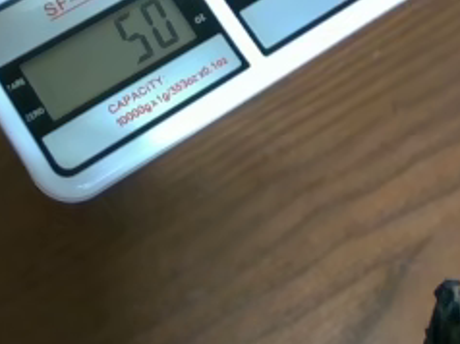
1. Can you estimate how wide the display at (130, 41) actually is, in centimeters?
1.9 cm
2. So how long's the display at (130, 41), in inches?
2.0 in
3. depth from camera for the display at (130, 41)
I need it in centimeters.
19.0 cm
